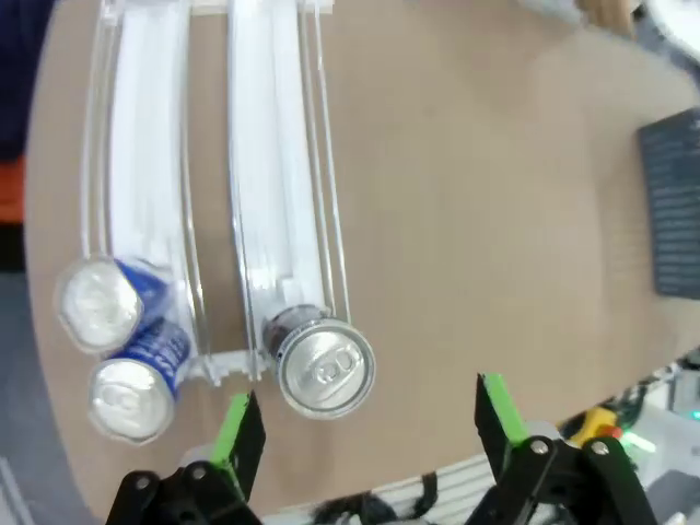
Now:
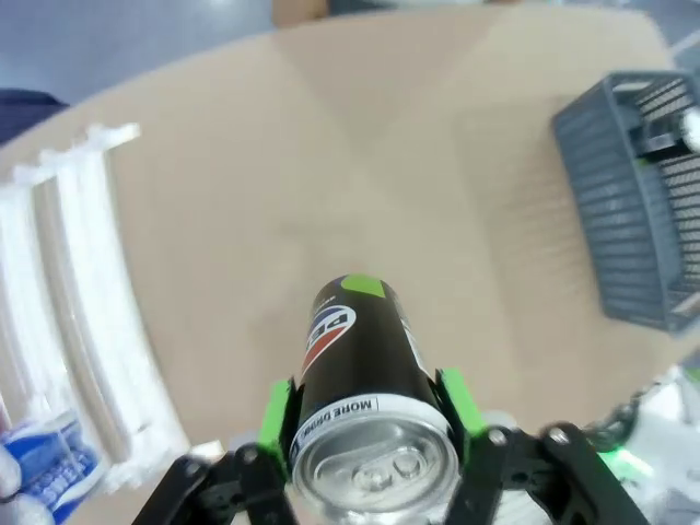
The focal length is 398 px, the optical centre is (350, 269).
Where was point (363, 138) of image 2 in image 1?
[528, 94]
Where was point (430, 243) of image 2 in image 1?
[565, 192]
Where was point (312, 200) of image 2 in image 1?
[491, 126]
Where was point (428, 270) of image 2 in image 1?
[562, 213]
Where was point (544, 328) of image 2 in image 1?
[621, 288]
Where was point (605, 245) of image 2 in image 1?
[667, 232]
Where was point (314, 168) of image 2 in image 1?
[495, 102]
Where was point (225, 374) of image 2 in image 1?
[395, 263]
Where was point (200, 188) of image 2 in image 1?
[401, 80]
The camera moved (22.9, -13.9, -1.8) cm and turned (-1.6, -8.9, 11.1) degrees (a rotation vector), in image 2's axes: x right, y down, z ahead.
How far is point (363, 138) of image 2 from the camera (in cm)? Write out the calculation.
Same point in image 1: (528, 94)
Lens distortion: too large to triangulate
Estimated depth ≈ 41.2 cm
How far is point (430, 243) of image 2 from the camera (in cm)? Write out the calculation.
Same point in image 1: (565, 192)
Lens distortion: too large to triangulate
Estimated depth ≈ 41.9 cm
